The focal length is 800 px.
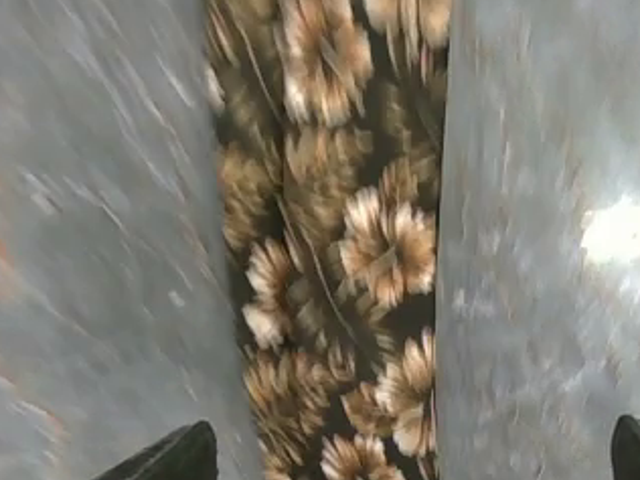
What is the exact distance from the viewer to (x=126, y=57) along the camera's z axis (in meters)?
0.19

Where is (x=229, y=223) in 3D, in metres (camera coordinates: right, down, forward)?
(-0.020, -0.003, 0.188)

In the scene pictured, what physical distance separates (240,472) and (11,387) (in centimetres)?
6.4

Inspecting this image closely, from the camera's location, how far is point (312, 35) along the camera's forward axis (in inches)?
6.70

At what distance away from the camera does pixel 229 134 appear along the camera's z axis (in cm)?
18.4

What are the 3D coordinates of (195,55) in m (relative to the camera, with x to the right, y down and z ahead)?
(-0.027, -0.040, 0.187)

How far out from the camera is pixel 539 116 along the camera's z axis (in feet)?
0.59

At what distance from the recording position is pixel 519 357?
0.20m

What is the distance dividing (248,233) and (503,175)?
0.06m

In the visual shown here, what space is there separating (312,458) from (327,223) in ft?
0.19

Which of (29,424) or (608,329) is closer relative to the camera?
(608,329)

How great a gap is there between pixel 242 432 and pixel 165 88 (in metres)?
0.09

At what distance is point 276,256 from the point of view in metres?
0.18

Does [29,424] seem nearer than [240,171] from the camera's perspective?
No

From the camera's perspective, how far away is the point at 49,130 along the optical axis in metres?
0.20

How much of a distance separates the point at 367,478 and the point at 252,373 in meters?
0.04

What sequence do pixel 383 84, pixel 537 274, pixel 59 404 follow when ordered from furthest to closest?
pixel 59 404 → pixel 537 274 → pixel 383 84

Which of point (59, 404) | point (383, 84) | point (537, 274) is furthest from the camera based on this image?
point (59, 404)

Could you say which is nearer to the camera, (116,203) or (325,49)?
(325,49)

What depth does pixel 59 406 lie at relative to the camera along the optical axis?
0.22m

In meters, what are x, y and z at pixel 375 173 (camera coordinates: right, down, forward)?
(0.012, -0.014, 0.172)

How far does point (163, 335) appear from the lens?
0.21m
